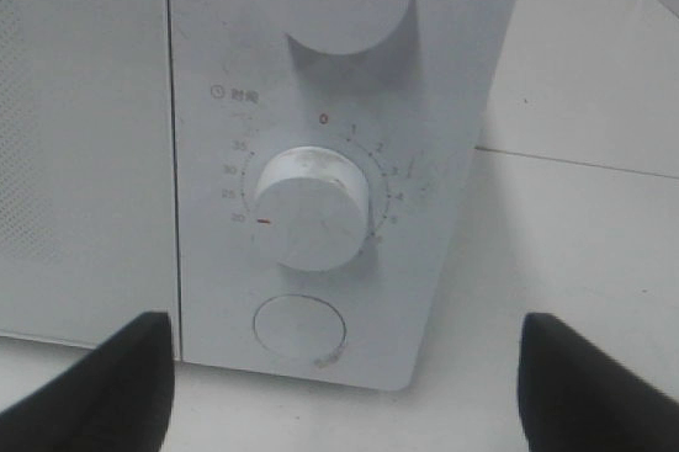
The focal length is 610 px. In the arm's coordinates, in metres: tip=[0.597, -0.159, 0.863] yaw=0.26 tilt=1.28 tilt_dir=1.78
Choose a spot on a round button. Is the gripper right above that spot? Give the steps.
Round button: at (301, 330)
Going straight down, the gripper lands: below the image
Gap right in the image ≈ -0.002 m
Gap up in the image ≈ 0.080 m
Image right, in the arm's axes = (cos(yaw), sin(yaw)) = (cos(0.26), sin(0.26)) = (0.966, 0.257)
Image up, in the arm's axes = (-sin(yaw), cos(yaw)) = (-0.257, 0.966)
Move = gap right * image right + gap up * image up = -0.002 * (0.966, 0.257) + 0.080 * (-0.257, 0.966) = (-0.022, 0.077) m
Goal = tip + move = (0.597, -0.159) + (-0.022, 0.077) = (0.575, -0.082) m
Length of the move = sqrt((-0.022)^2 + 0.077^2) = 0.080 m
Lined up (within 0.02 m)? 0.080 >= 0.02, so no
